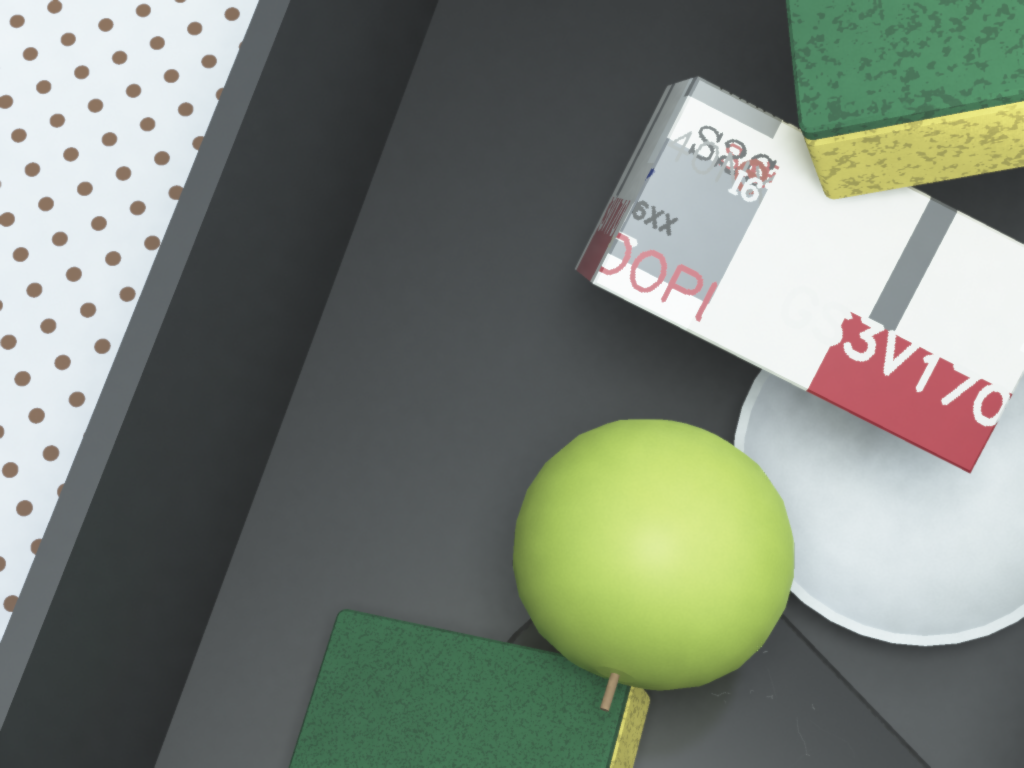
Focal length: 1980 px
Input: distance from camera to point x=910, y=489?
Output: 24.9 inches
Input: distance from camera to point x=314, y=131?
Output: 22.5 inches
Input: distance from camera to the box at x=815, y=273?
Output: 21.5 inches
